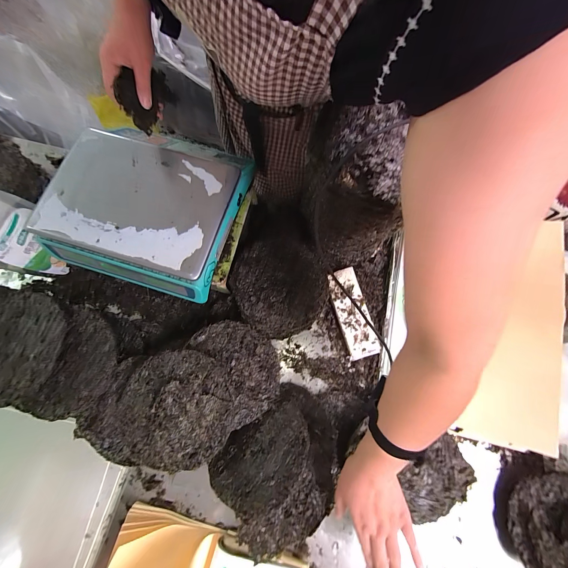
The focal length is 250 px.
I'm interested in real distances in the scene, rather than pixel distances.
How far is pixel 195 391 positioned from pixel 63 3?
1880mm

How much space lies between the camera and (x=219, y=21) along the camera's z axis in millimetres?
220

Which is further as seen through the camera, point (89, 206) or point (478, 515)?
point (478, 515)

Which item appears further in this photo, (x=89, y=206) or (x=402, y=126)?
(x=89, y=206)

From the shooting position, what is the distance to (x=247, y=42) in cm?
22.1

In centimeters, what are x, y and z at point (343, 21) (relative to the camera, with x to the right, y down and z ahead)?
(3.8, -16.6, 15.8)

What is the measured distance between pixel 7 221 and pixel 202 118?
1.055 meters

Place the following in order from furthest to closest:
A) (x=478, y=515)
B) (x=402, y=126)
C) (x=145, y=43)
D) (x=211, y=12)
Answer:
(x=478, y=515) → (x=145, y=43) → (x=402, y=126) → (x=211, y=12)

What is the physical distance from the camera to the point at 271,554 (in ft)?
1.412

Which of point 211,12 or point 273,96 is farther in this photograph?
point 273,96

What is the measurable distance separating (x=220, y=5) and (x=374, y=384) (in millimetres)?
622

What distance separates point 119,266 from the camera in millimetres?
456

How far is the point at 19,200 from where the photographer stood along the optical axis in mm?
491

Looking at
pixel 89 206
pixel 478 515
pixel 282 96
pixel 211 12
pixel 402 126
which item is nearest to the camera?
pixel 211 12

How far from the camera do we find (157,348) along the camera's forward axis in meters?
0.528

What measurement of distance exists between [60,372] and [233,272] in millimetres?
357

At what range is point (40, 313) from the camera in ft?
1.523

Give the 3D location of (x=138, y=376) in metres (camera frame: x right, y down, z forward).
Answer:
(-0.258, 0.164, 0.444)

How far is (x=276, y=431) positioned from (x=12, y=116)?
42.95 inches

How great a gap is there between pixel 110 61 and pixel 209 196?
234 mm

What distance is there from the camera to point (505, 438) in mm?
518

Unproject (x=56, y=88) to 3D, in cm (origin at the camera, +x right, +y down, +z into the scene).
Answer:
(-55.5, -47.6, 60.9)

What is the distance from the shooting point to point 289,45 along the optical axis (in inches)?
7.72
